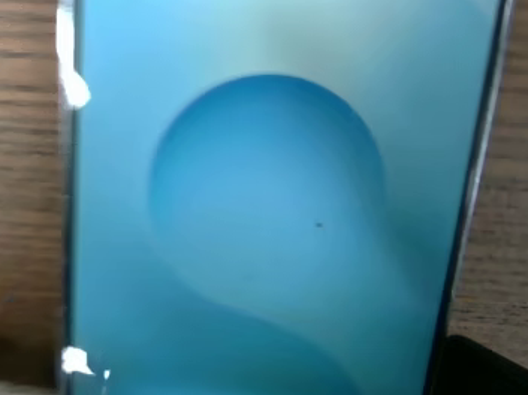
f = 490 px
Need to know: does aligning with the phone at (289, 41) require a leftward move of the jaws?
no
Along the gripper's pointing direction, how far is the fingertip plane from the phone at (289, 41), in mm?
13
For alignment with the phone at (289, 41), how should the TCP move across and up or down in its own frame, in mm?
right 15 and up 59
